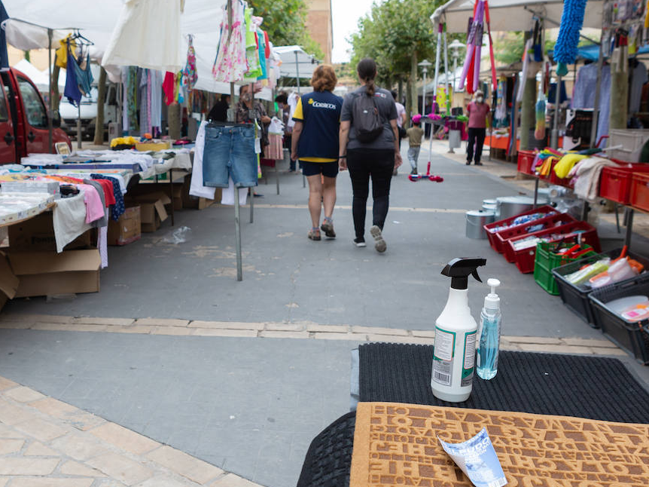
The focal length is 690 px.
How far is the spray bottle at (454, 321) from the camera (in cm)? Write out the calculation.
Opposite edges: (463, 257), (450, 402)
True span ≈ 38.1 cm
Apparent span = √((463 - 450)² + (402 - 257)²) = 146 px
Depth = focal length × true span / apparent span = 690 × 38.1 / 146 = 180.1 cm
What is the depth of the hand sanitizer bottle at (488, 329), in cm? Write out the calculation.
Opposite edges: (494, 278), (485, 380)
True span ≈ 28.8 cm
Apparent span = √((494 - 485)² + (380 - 278)²) = 102 px
Depth = focal length × true span / apparent span = 690 × 28.8 / 102 = 194.8 cm
